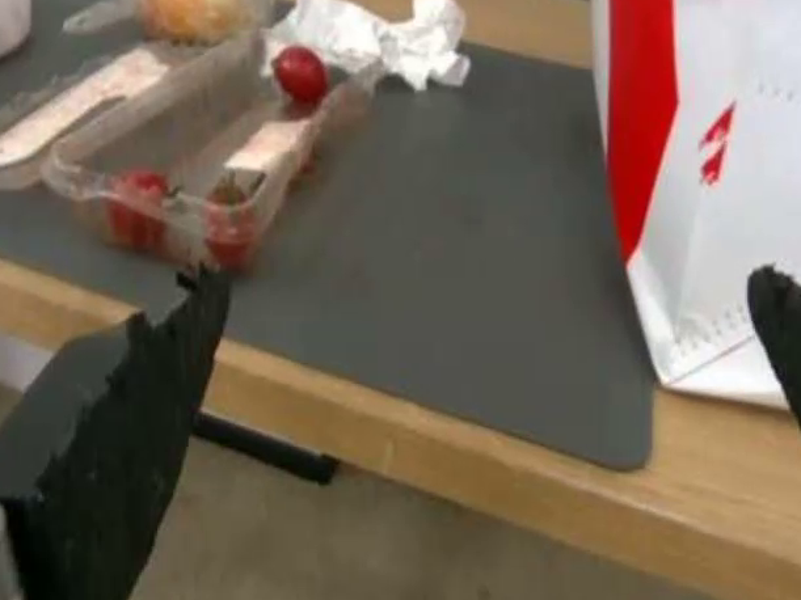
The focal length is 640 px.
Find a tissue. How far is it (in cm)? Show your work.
Location: (416, 49)
Endpoints: (277, 24), (456, 46)
Size in the image = √((456 - 277)² + (46 - 24)²) = 180 px
Actual size ≈ 14.6 cm
Depth = focal length · actual size / size in the image = 640 · 14.6 / 180 = 51.9 cm
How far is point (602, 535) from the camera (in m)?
0.234
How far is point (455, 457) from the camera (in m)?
0.243
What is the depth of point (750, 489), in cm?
23.5
